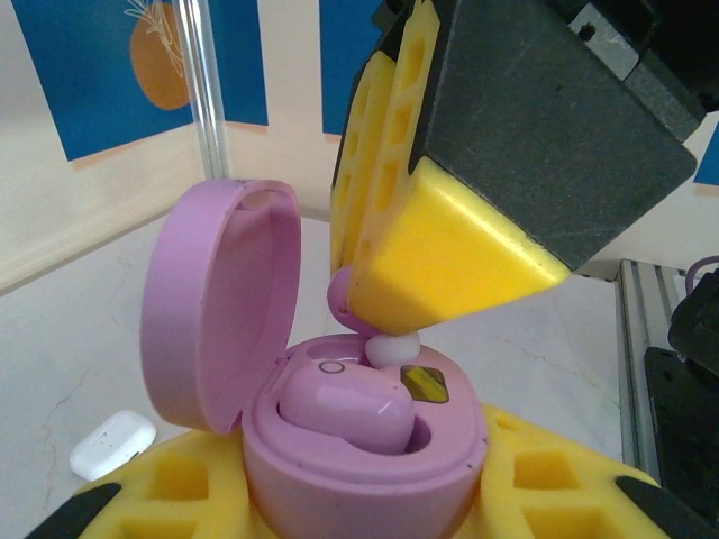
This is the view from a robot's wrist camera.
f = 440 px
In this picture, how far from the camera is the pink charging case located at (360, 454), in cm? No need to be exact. 6 centimeters
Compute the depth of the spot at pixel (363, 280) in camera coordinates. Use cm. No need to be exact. 8 centimeters
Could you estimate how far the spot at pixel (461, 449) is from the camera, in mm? 61 millimeters
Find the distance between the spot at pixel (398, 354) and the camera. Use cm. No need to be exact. 9 centimeters
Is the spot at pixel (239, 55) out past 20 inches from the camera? Yes
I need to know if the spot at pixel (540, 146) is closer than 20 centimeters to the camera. Yes
